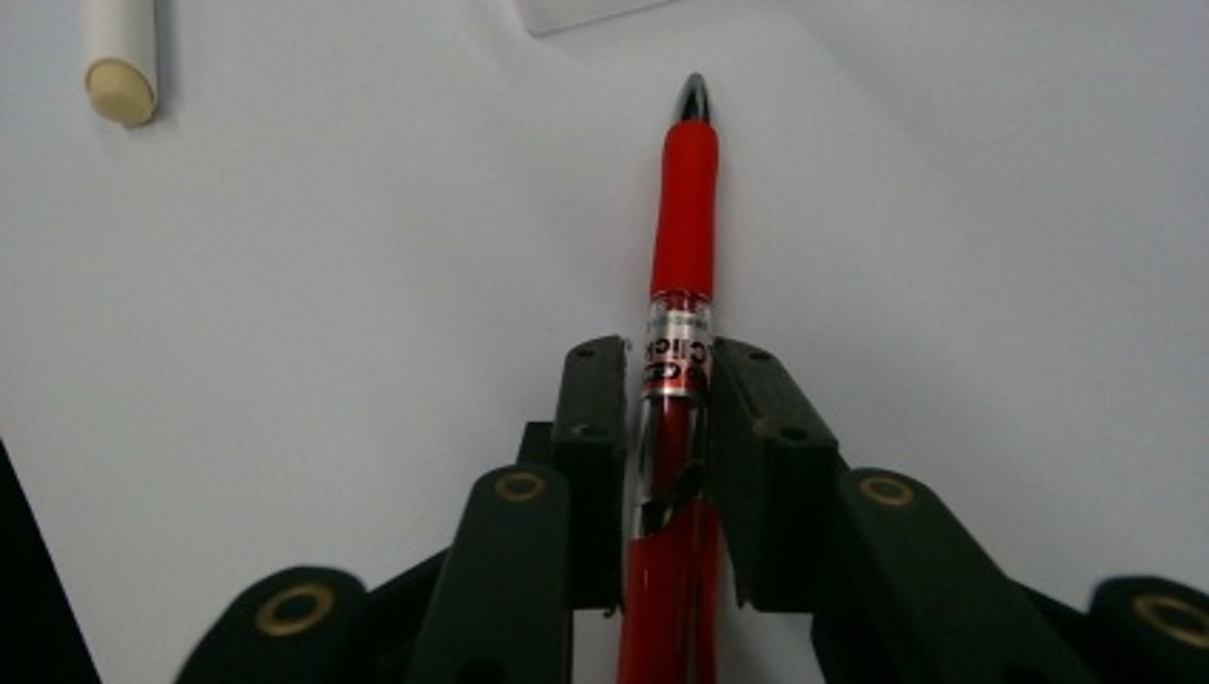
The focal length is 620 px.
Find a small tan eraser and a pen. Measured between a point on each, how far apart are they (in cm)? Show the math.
Small tan eraser: at (118, 89), depth ≈ 13.0 cm
Pen: at (674, 545), depth ≈ 8.8 cm
Difference across the image ≈ 13.9 cm
Depth difference = 13.0 − 8.8 = 4.2 cm
Total distance = √(difference across the image² + depth difference²) = √(13.9² + 4.2²) = 14.5 cm
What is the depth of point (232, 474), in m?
0.112
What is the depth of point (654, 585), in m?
0.087
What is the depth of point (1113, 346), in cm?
12.1
